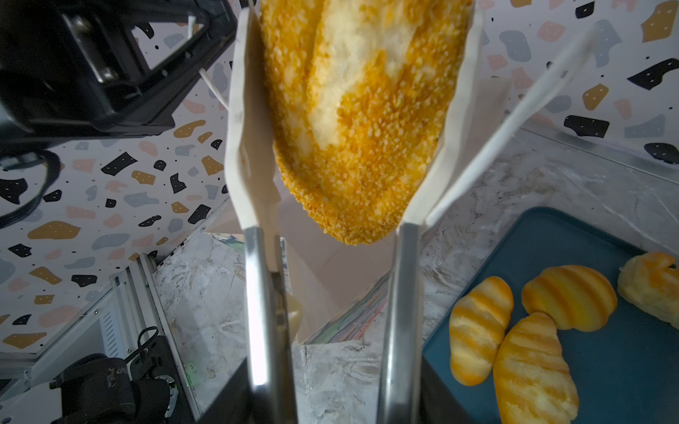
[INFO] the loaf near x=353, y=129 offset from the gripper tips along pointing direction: 0.031 m
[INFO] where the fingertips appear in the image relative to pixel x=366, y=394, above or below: above
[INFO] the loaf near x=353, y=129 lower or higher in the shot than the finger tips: higher
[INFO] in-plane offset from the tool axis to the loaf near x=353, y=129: 0.006 m to the right, 0.073 m up
